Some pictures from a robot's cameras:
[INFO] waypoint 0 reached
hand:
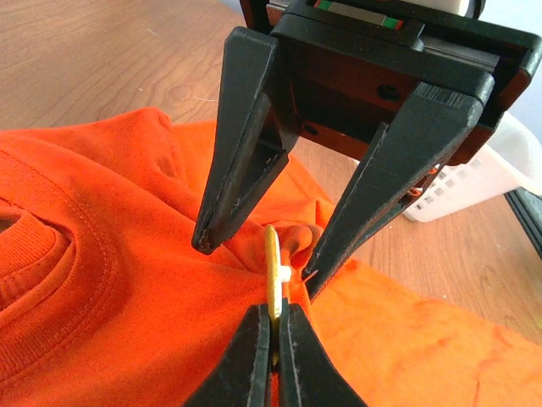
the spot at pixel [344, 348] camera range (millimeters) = 194
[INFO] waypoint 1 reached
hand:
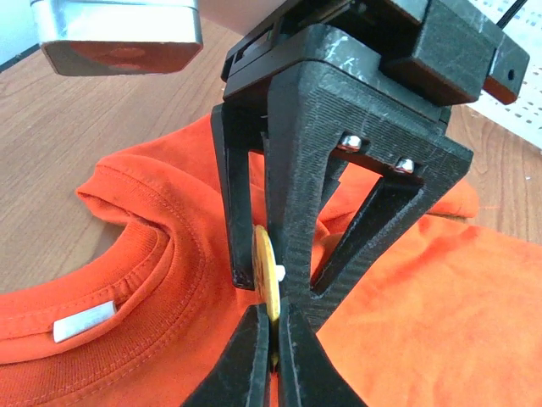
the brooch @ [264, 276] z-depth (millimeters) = 92
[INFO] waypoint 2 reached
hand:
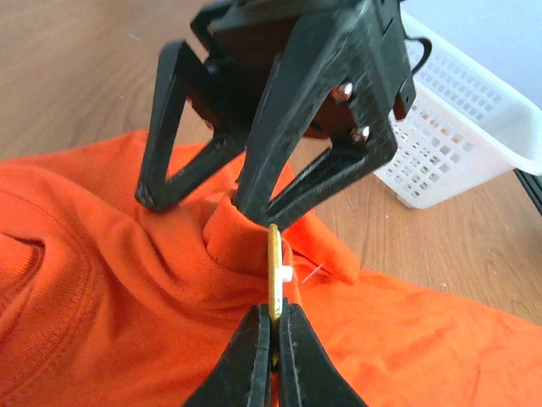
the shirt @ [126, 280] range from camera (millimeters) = 159
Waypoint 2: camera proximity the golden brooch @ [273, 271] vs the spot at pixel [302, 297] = golden brooch @ [273, 271]
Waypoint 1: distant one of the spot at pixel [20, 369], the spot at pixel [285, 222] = spot at pixel [20, 369]
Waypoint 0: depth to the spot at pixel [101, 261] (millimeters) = 154
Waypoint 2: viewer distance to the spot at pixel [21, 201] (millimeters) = 168
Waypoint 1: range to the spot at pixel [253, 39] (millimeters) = 122
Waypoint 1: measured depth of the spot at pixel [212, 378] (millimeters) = 58
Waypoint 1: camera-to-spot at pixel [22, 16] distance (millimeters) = 300
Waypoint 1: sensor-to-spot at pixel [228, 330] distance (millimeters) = 159
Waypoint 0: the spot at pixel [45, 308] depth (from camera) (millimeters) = 132
